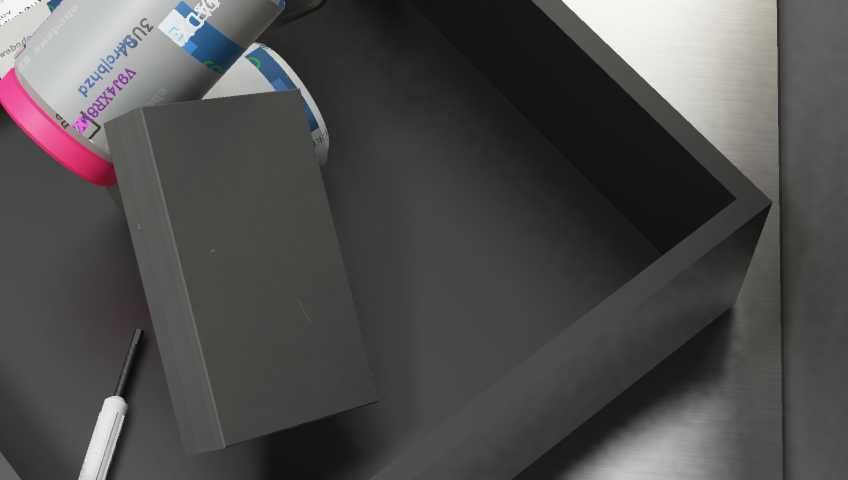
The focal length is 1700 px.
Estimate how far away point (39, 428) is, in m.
0.951
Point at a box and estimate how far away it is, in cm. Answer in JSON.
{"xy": [240, 266], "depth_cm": 86.4}
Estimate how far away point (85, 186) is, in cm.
102.5
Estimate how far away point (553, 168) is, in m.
1.031
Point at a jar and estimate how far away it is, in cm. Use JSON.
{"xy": [121, 68], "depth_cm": 85.9}
